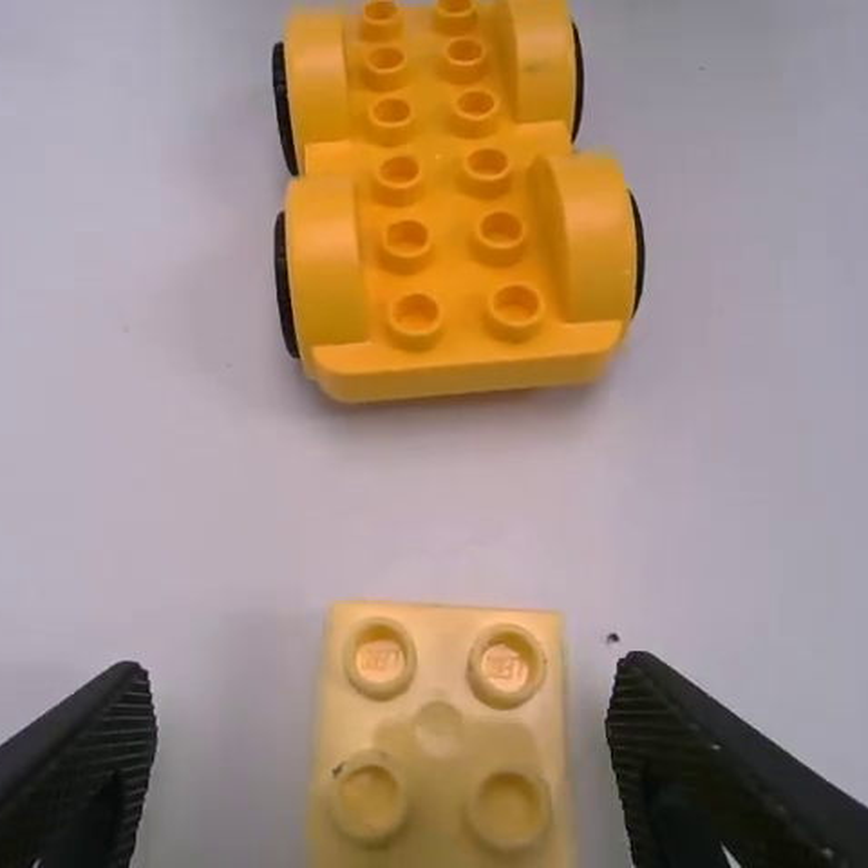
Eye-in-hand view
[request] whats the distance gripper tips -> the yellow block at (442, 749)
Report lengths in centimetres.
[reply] around 1.1 cm
